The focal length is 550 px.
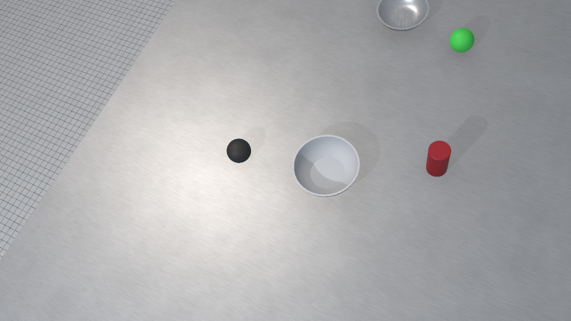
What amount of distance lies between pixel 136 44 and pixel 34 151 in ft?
1.909

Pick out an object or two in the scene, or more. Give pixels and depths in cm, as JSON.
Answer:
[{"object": "cylinder", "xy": [438, 158], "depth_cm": 78.2}, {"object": "ball", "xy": [238, 150], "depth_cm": 87.0}, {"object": "bowl", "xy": [325, 165], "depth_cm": 86.9}]

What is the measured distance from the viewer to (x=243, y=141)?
2.887ft

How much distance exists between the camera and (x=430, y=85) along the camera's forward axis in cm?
90.5

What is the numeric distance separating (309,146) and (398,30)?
26.3 cm

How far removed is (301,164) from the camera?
865 millimetres

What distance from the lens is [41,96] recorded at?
219.8 centimetres

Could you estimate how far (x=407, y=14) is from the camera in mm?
970

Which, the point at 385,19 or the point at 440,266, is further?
the point at 385,19

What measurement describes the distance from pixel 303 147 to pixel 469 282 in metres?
0.314

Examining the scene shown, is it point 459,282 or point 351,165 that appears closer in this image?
point 459,282

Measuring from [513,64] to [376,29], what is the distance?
236mm

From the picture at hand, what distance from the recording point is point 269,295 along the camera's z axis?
2.621 ft

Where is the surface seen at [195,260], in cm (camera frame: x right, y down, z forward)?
(-13.8, 15.4, 84.2)

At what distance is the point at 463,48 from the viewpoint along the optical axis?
89.7 cm

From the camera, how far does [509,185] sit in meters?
0.809

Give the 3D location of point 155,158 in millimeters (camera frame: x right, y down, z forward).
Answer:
(-223, -3, 934)

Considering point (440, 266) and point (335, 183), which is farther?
point (335, 183)
